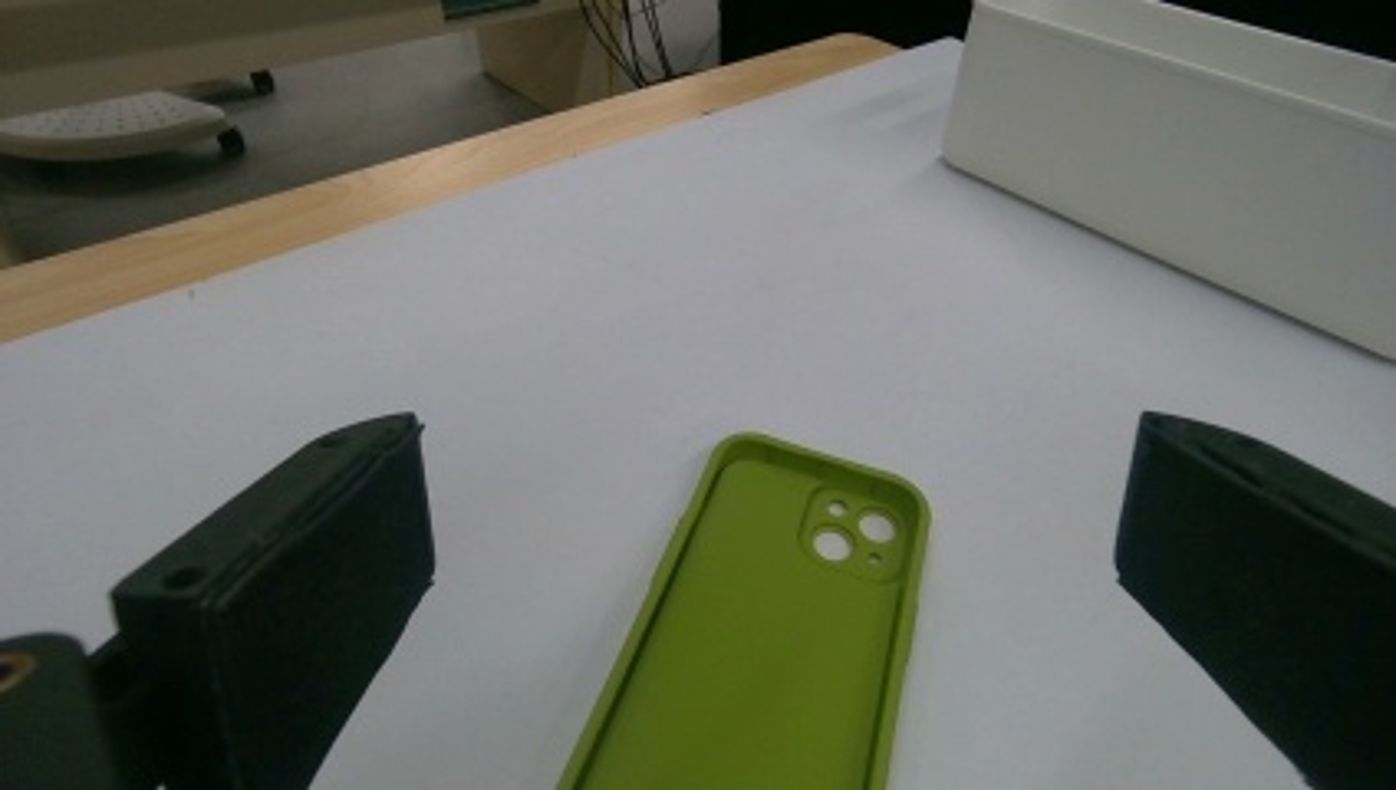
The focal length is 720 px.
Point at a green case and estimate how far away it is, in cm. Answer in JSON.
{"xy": [752, 683], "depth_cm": 20.0}
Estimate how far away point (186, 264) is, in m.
0.35
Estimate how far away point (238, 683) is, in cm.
5.7
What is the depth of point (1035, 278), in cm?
35.8
